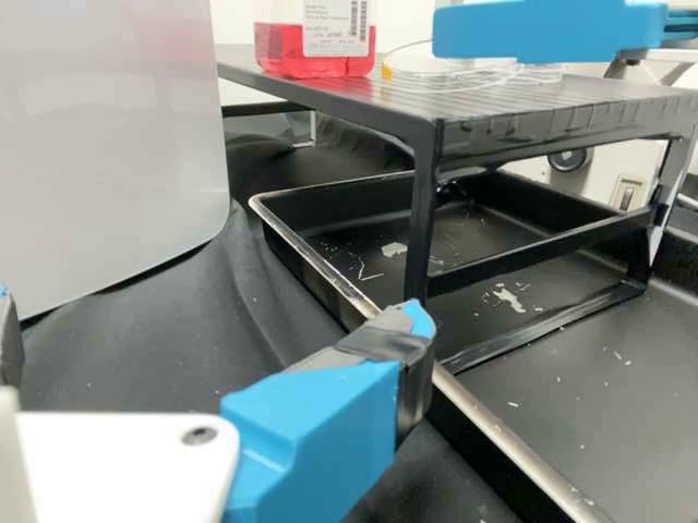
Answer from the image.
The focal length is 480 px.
The z-distance from the camera to the black tray at pixel (328, 274) is 33 centimeters.
Given the surface at (193, 386) and the surface at (109, 156), the farther one from the lens is the surface at (109, 156).
The surface at (145, 391) and the surface at (203, 314) differ in depth, and the closer of them is the surface at (145, 391).
The distance between the lens and the surface at (287, 85) is 33 centimeters.
As far as I can tell, the surface at (293, 336) is 33 centimeters from the camera.
The direct distance between the black tray at pixel (328, 274) and the surface at (109, 156) works out to 18 centimeters.
The Euclidean distance from the surface at (293, 336) to the surface at (203, 314) measures 7 centimeters.
The range from the camera to the surface at (472, 309) is 37 centimeters.
